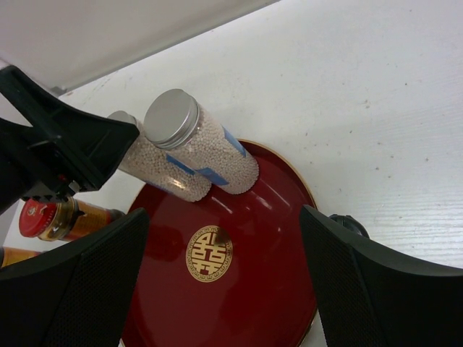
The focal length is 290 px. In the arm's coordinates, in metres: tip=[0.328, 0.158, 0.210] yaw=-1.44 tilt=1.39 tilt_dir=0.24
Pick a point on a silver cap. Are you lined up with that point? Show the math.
Silver cap: pixel (171, 118)
Spot straight below the gripper: (319, 267)
Offset right in the image ≈ -0.074 m
Offset up in the image ≈ 0.113 m
Image right, in the arm's axes = (cos(yaw), sin(yaw)) = (cos(-1.44), sin(-1.44)) = (0.130, -0.991)
Image up, in the arm's axes = (-sin(yaw), cos(yaw)) = (0.991, 0.130)
Move = offset right · image right + offset up · image up = -0.074 · (0.130, -0.991) + 0.113 · (0.991, 0.130) = (0.102, 0.088) m
New position = tip + move = (0.328, 0.158) + (0.102, 0.088) = (0.430, 0.246) m
Distance to move = √(0.102² + 0.088²) = 0.135 m
Lined up (within 0.02 m)? 0.135 ≥ 0.02, so no
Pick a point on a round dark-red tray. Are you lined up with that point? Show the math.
Round dark-red tray: pixel (257, 303)
Spot straight below the gripper: (319, 267)
Offset right in the image ≈ -0.072 m
Offset up in the image ≈ -0.033 m
Image right, in the arm's axes = (cos(yaw), sin(yaw)) = (cos(-1.44), sin(-1.44)) = (0.130, -0.991)
Image up, in the arm's axes = (-sin(yaw), cos(yaw)) = (0.991, 0.130)
Move = offset right · image right + offset up · image up = -0.072 · (0.130, -0.991) + (-0.033) · (0.991, 0.130) = (-0.042, 0.067) m
New position = tip + move = (0.328, 0.158) + (-0.042, 0.067) = (0.286, 0.225) m
Distance to move = √((-0.042)² + 0.067²) = 0.079 m
Lined up (within 0.02 m)? 0.079 ≥ 0.02, so no
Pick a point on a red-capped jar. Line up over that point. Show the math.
Red-capped jar: pixel (69, 220)
Spot straight below the gripper: (319, 267)
Offset right in the image ≈ -0.283 m
Offset up in the image ≈ 0.067 m
Image right, in the arm's axes = (cos(yaw), sin(yaw)) = (cos(-1.44), sin(-1.44)) = (0.130, -0.991)
Image up, in the arm's axes = (-sin(yaw), cos(yaw)) = (0.991, 0.130)
Move = offset right · image right + offset up · image up = -0.283 · (0.130, -0.991) + 0.067 · (0.991, 0.130) = (0.030, 0.289) m
New position = tip + move = (0.328, 0.158) + (0.030, 0.289) = (0.358, 0.447) m
Distance to move = √(0.030² + 0.289²) = 0.291 m
Lined up already (within 0.02 m)? 0.291 ≥ 0.02, so no
